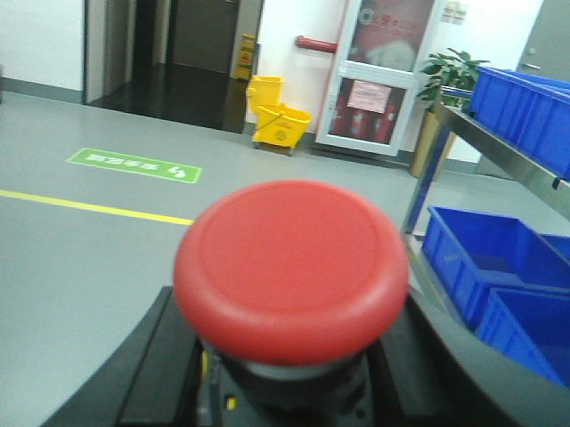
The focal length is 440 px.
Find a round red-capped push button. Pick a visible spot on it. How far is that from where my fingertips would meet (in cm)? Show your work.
Where the fingertips would meet: pixel (283, 308), depth ~ 12.0 cm
Round red-capped push button: pixel (291, 267), depth ~ 7.8 cm
Ahead = object depth - fingertip depth = 7.8 - 12.0 = -4.2 cm
Right of the fingertips ~ 0.1 cm
Down from the fingertips ~ -1.8 cm
Straight-line distance = sqrt(ahead**2 + right**2 + down**2) = sqrt((-4.2)**2 + 0.1**2 + (-1.8)**2) = 4.6 cm
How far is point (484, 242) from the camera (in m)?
1.681
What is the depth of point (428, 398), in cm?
9.6
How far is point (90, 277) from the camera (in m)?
1.754
